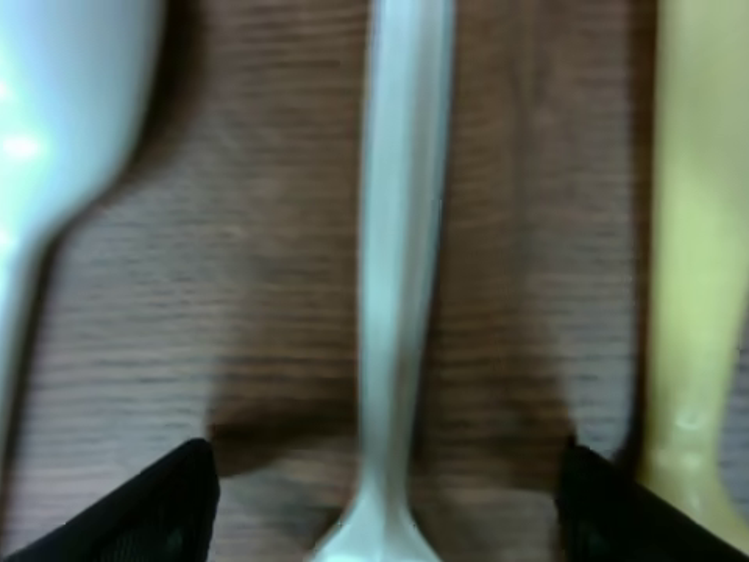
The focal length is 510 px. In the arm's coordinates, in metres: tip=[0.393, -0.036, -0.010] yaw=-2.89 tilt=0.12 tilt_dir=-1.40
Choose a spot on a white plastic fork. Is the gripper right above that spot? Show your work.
White plastic fork: at (375, 536)
Going straight down, the gripper lands at: (384, 458)
Offset right in the image ≈ -0.002 m
Offset up in the image ≈ -0.016 m
Image right, in the arm's axes = (cos(yaw), sin(yaw)) = (cos(-2.89), sin(-2.89)) = (-0.969, -0.249)
Image up, in the arm's axes = (-sin(yaw), cos(yaw)) = (0.249, -0.969)
Move = offset right × image right + offset up × image up = -0.002 × (-0.969, -0.249) + (-0.016) × (0.249, -0.969) = (-0.002, 0.016) m
Goal = tip + move = (0.393, -0.036) + (-0.002, 0.016) = (0.391, -0.020) m
Distance to move = √((-0.002)² + 0.016²) = 0.016 m
Lined up (within 0.02 m)? 0.016 < 0.02, so yes
